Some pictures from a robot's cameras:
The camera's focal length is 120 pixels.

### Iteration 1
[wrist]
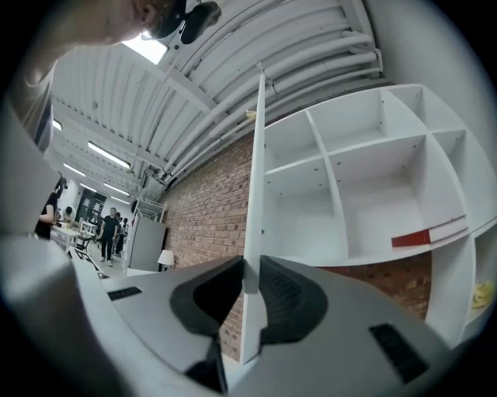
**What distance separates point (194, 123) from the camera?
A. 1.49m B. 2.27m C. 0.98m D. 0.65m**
A. 1.49m

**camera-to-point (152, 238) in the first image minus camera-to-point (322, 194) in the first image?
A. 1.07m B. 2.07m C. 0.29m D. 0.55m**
A. 1.07m


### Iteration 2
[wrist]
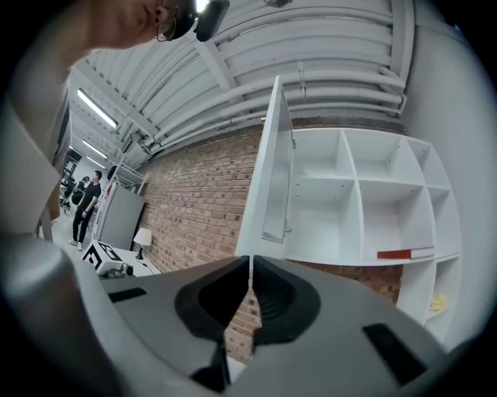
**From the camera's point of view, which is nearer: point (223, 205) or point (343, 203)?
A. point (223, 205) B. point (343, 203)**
B. point (343, 203)

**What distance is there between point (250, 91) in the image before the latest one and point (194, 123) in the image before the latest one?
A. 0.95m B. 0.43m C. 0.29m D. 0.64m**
A. 0.95m

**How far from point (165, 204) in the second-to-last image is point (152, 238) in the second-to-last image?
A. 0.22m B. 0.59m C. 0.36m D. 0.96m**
D. 0.96m

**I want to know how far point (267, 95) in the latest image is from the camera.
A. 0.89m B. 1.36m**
A. 0.89m

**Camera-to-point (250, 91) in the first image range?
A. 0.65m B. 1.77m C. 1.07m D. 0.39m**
C. 1.07m

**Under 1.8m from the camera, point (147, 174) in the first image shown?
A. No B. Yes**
A. No

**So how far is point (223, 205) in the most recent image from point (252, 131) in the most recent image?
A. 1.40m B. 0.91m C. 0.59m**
B. 0.91m

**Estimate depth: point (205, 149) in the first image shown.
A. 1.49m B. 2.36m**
A. 1.49m

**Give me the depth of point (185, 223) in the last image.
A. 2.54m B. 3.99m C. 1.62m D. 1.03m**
D. 1.03m

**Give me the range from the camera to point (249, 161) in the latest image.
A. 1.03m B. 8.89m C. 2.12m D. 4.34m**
A. 1.03m

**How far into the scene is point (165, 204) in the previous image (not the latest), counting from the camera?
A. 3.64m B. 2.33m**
B. 2.33m

